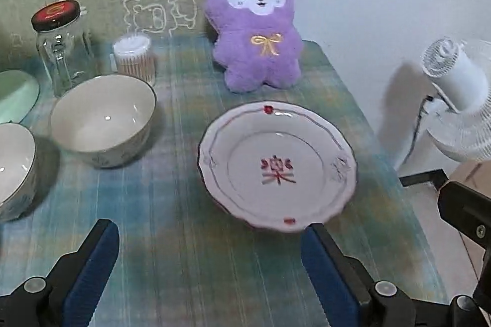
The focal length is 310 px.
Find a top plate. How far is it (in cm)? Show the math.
Location: (275, 163)
Endpoints: (199, 152), (356, 179)
Span in the image = sqrt((356 - 199)**2 + (179 - 152)**2) = 159 px
Actual span ~ 17.6 cm
Depth = focal length * actual span / span in the image = 310 * 17.6 / 159 = 34.3 cm
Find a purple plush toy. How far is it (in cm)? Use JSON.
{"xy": [250, 3], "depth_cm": 39.7}
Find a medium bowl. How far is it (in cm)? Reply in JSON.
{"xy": [100, 120], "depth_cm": 36.7}
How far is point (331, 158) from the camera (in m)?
0.34
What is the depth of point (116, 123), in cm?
36.9
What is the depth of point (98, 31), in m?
0.50
